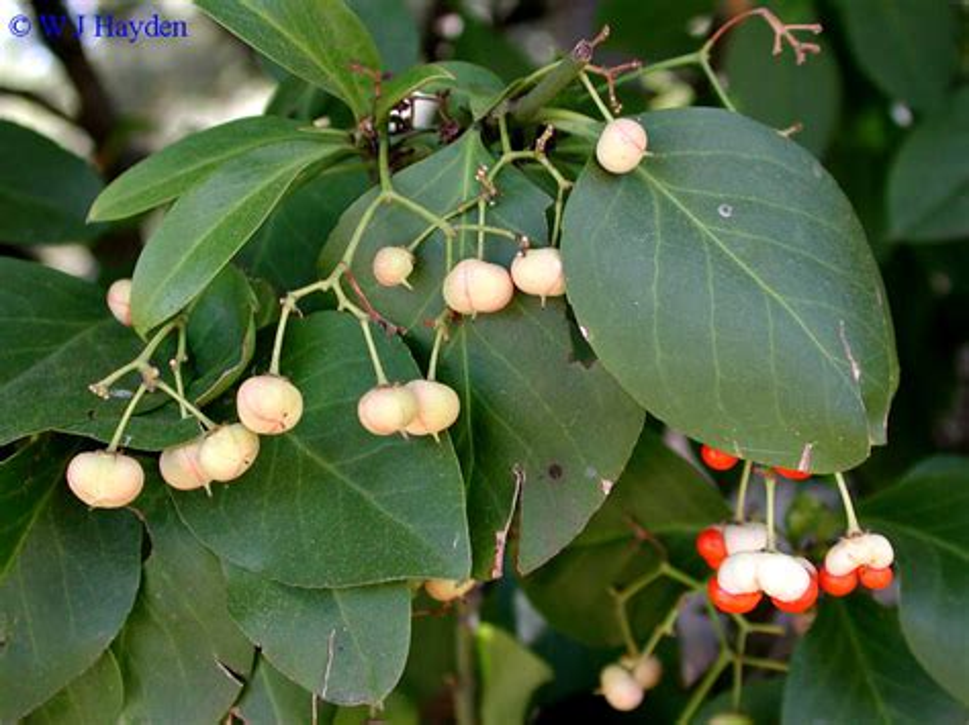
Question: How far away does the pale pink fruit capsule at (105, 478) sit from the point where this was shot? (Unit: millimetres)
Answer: 271 millimetres

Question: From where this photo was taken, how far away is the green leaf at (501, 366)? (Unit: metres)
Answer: 0.284 metres

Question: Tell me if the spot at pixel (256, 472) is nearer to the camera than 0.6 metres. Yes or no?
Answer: yes

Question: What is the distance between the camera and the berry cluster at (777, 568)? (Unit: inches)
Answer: 11.3 inches

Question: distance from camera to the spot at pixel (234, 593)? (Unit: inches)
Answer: 11.2 inches

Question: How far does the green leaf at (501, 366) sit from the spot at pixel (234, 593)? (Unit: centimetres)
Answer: 4.7 centimetres

